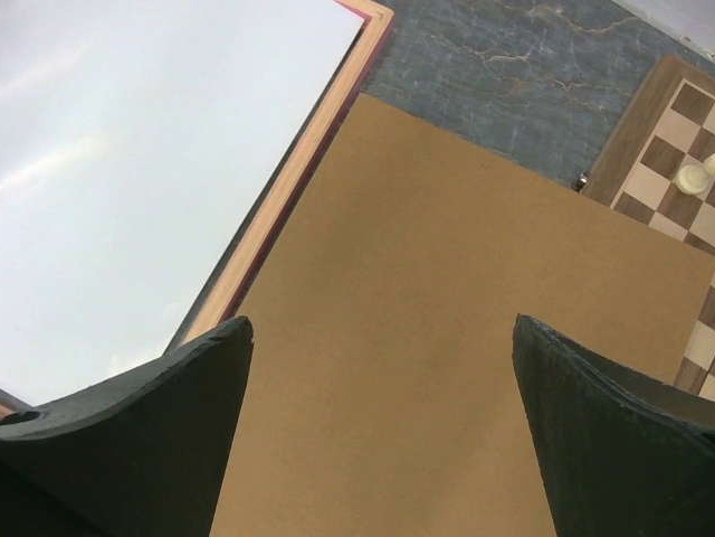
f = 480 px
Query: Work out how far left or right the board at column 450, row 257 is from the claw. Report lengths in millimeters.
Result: right 51
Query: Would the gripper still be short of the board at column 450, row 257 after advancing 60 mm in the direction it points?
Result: Yes
